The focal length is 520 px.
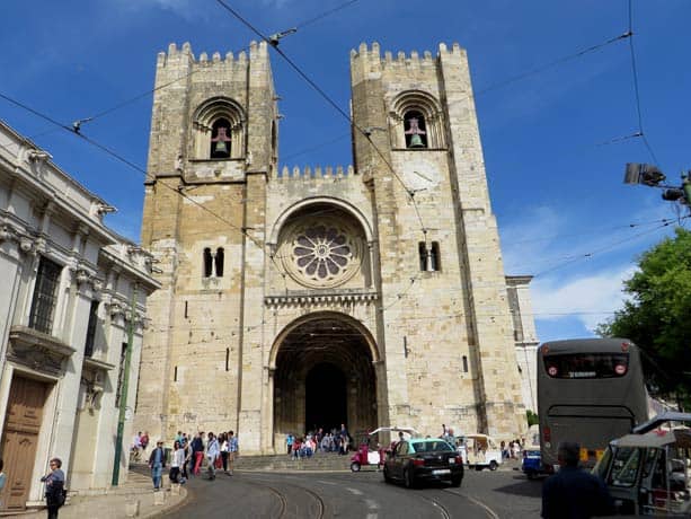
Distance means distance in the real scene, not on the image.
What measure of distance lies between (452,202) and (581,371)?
53.1 feet

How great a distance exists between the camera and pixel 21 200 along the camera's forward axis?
32.2ft

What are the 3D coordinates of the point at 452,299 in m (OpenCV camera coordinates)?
(4.74, 1.77, 22.95)

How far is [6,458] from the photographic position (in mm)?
9364

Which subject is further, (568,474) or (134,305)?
(134,305)

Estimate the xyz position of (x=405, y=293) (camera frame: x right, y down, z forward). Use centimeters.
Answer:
(263, 151, 2281)

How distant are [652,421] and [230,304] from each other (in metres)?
18.5

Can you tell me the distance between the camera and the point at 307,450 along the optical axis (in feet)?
69.0

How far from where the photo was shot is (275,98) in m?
31.2

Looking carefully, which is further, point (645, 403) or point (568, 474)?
point (645, 403)

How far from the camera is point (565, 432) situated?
9.15 meters

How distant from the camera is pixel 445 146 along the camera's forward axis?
26.2 meters

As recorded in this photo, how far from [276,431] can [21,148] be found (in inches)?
686

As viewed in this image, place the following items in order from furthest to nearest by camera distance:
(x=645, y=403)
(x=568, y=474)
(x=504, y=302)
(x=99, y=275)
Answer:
(x=504, y=302) > (x=99, y=275) > (x=645, y=403) > (x=568, y=474)

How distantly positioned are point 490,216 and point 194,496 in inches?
700

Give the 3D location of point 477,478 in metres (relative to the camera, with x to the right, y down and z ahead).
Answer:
(3.41, 5.67, 13.41)

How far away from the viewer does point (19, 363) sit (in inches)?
377

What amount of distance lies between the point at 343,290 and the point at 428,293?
3813 mm

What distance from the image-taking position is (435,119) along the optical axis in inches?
1067

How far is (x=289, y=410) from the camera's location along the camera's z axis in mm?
25204

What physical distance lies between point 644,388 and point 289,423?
18379 mm

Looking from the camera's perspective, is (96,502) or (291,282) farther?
(291,282)

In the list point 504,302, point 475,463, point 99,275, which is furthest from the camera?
point 504,302
